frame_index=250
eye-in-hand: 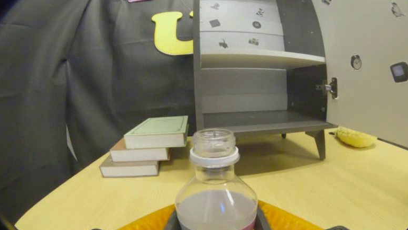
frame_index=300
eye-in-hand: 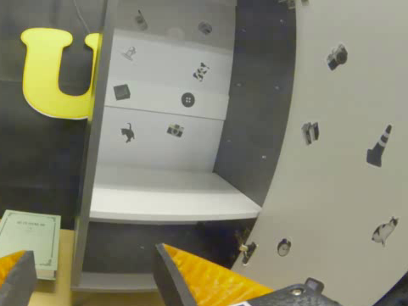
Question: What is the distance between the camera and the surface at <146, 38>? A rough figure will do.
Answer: about 638 millimetres

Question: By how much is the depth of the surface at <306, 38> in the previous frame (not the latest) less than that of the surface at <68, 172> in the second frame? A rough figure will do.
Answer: 347 millimetres

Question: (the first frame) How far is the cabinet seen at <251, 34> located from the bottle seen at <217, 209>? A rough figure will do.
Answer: about 727 millimetres

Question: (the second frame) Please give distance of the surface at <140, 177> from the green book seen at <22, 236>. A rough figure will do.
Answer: about 357 millimetres

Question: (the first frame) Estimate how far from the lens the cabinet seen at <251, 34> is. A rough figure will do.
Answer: about 624 millimetres

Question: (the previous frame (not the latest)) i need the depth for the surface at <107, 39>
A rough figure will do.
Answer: about 749 millimetres

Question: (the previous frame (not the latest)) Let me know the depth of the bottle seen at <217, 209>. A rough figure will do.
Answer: about 94 millimetres

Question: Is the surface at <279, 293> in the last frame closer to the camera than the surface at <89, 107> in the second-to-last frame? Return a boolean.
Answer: true

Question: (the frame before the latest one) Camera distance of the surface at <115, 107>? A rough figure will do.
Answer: about 798 millimetres

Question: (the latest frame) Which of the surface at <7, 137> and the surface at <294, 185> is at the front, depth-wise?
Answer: the surface at <294, 185>

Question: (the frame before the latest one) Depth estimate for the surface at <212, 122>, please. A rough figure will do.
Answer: about 494 millimetres

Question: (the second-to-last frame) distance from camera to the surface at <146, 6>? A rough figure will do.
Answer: about 762 millimetres

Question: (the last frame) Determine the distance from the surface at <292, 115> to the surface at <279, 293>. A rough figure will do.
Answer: about 470 millimetres

